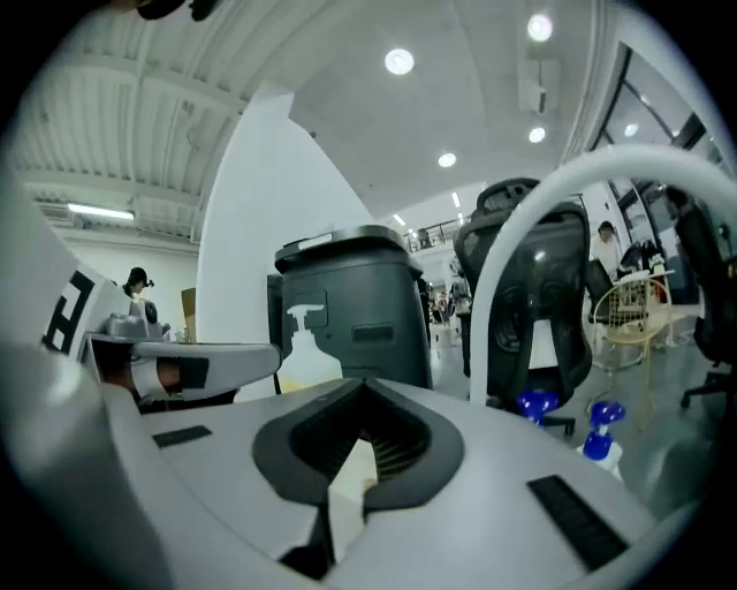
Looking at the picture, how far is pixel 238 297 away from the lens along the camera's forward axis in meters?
0.519

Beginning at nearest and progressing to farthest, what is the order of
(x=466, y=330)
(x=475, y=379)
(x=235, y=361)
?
(x=235, y=361) → (x=475, y=379) → (x=466, y=330)

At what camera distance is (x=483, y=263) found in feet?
1.766

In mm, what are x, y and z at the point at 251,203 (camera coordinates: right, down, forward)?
(-474, -360, 584)

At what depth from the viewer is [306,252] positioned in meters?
0.555

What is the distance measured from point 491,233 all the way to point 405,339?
0.459m

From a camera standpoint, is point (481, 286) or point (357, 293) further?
point (357, 293)

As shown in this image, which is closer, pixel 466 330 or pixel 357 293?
pixel 357 293

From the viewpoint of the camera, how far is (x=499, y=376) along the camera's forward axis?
516 millimetres

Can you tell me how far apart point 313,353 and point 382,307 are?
29.5cm

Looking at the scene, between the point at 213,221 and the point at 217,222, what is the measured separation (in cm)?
1.3

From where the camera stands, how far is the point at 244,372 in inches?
3.59

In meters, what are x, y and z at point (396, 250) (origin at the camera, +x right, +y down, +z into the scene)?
(0.091, -0.133, 0.545)

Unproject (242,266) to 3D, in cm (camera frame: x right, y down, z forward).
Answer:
(-45.0, -9.0, 54.0)

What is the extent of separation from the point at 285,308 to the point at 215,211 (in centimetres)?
44.3

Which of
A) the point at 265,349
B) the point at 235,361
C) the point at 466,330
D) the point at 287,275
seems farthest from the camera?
the point at 466,330

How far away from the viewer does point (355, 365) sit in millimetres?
502

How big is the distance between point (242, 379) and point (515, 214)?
204mm

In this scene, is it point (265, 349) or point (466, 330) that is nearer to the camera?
point (265, 349)

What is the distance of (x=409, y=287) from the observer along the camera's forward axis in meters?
0.541

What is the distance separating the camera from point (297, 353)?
0.798ft

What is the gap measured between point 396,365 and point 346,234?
411 millimetres

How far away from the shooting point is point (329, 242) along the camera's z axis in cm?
50.6
